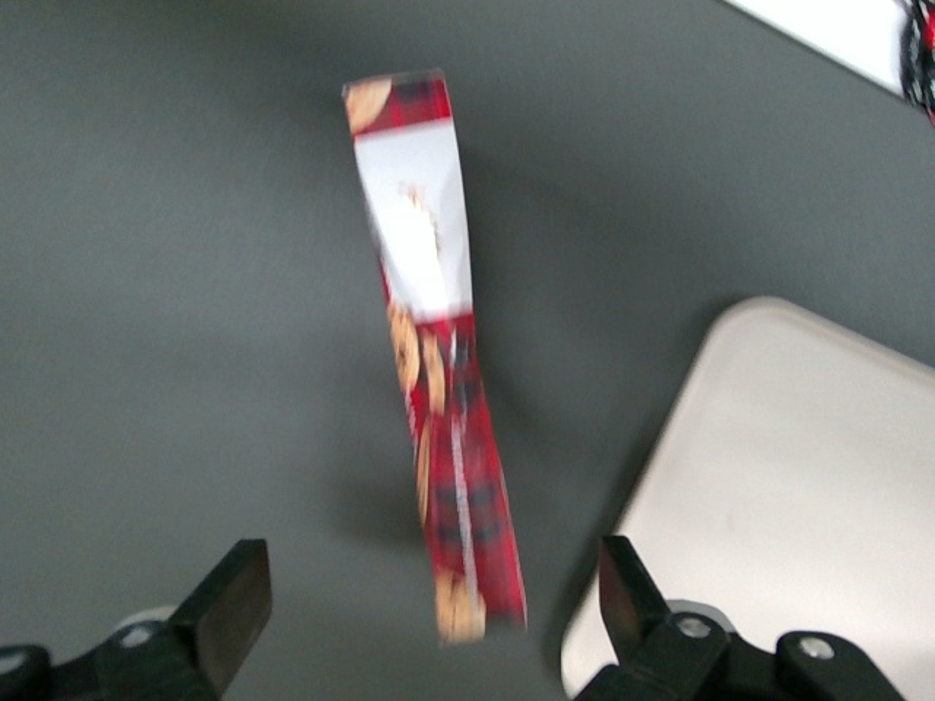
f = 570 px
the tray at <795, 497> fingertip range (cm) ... 27.5
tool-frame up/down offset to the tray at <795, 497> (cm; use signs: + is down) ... 6.1
